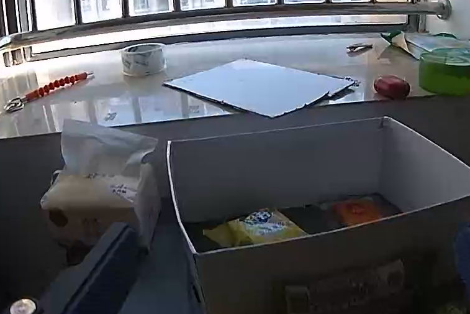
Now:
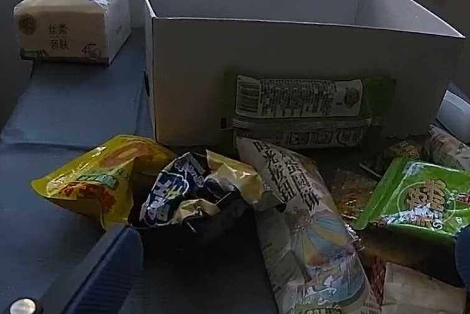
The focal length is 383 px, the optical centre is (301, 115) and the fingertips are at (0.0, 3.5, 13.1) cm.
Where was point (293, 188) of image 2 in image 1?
out of view
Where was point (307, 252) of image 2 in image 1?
out of view
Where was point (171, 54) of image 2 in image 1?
[217, 280]
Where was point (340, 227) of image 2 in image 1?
out of view
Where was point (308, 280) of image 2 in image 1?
out of view
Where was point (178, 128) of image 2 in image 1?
out of view
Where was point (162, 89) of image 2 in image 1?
[215, 305]
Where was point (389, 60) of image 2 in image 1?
[426, 231]
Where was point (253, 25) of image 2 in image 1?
[291, 244]
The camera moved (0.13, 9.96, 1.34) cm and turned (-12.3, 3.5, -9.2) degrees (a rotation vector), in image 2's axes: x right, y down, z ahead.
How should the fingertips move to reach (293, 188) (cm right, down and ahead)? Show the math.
Match in image 1: out of view, so can't triangulate
Estimated depth ~ 24.5 cm
Right of the camera = (x - centre x) * depth / focal length = (293 - 301) * 24.5 / 383 = -0.5 cm
Down from the camera = (y - centre y) * depth / focal length = (188 - 115) * 24.5 / 383 = 4.7 cm
From the fingertips = (right, down, depth) - fingertips = (-0.5, 4.7, 24.5) - (0.0, 3.5, 13.1) = (-0.5, 1.2, 11.4) cm
Is that point where the fingertips would close? no
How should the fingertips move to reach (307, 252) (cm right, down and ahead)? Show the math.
Match in image 1: out of view, so can't triangulate
Estimated depth ~ 21.1 cm
Right of the camera ~ 0.3 cm
Down from the camera ~ 7.8 cm
From the fingertips = (right, down, depth) - fingertips = (0.3, 7.8, 21.1) - (0.0, 3.5, 13.1) = (0.3, 4.3, 8.0) cm
Is that point where the fingertips would close? no
